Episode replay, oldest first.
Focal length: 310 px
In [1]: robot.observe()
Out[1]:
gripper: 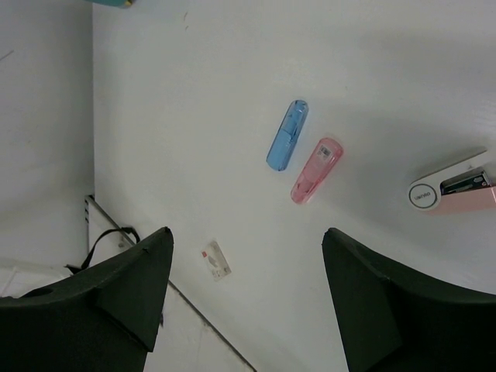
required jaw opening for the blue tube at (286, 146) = 26 mm
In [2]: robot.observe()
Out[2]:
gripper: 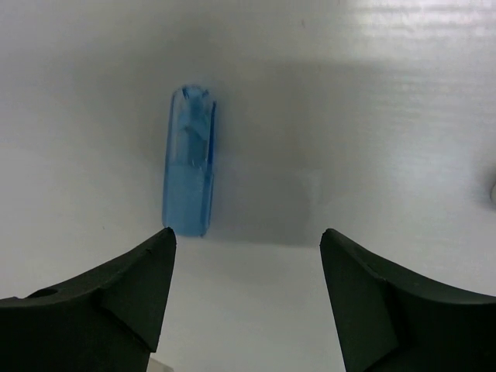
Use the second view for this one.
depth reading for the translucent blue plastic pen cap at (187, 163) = 148 mm
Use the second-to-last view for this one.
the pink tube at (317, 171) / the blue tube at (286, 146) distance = 48 mm
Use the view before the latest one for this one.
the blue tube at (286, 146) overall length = 85 mm
